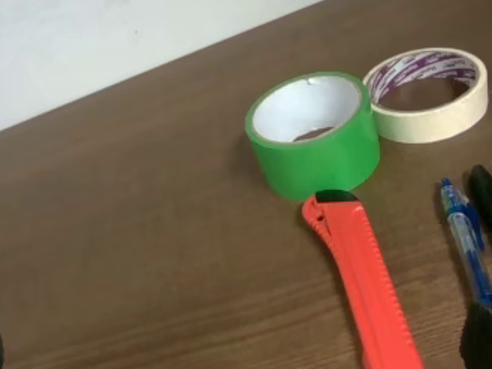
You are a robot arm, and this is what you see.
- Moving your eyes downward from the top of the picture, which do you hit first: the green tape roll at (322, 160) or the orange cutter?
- the green tape roll
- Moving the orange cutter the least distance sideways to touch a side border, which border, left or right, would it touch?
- right
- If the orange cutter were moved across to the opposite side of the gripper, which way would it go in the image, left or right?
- left
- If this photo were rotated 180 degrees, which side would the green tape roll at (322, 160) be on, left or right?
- left
